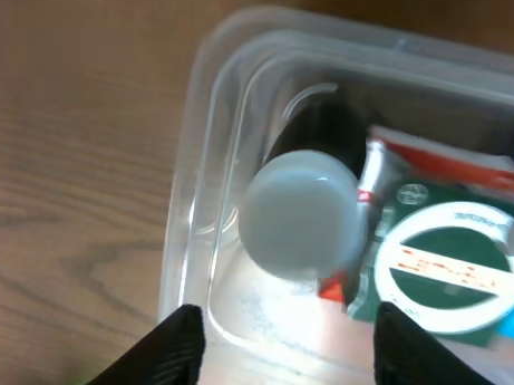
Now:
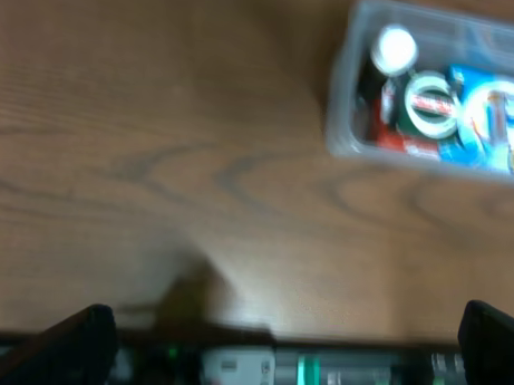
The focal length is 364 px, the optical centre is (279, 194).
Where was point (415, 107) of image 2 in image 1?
[402, 277]
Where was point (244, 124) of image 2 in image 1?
[104, 189]
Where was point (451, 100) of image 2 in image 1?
[500, 261]
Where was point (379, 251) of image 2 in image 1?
out of view
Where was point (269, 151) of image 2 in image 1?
[147, 238]
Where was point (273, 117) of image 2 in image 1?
[153, 182]
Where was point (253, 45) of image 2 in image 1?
[110, 33]
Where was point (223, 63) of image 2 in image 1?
[56, 71]
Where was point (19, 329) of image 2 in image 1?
out of view
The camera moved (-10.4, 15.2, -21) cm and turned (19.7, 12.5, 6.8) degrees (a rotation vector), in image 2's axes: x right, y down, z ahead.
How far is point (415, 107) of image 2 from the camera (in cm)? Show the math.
Match in image 1: (402, 277)
Lens distortion: small
With the camera's turn undone = (402, 277) rotated by (-19.7, -12.5, -6.8) degrees = (346, 404)
Parallax in y = 404 - 107 = 297 px
Pixels from centre = 404 - 194 = 210 px
Depth = (focal length * move down - pixels from centre * move ahead) / parallax = (364 * 15.2 - 210 * (-21)) / 297 = (5532.8 - (-4410)) / 297 = 9942.8 / 297 = 33.5 cm
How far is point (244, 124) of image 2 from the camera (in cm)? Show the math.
Match in image 1: (104, 189)
Lens distortion: small
With the camera's turn undone = (104, 189) rotated by (-19.7, -12.5, -6.8) degrees = (-17, 361)
Parallax in x = -17 - 244 = -261 px
Pixels from centre = -17 - 279 = -296 px
Depth = (focal length * move right - pixels from centre * move ahead) / parallax = (364 * (-10.4) - (-296) * (-21)) / (-261) = (-3785.6 - 6216) / (-261) = -10001.6 / (-261) = 38.3 cm
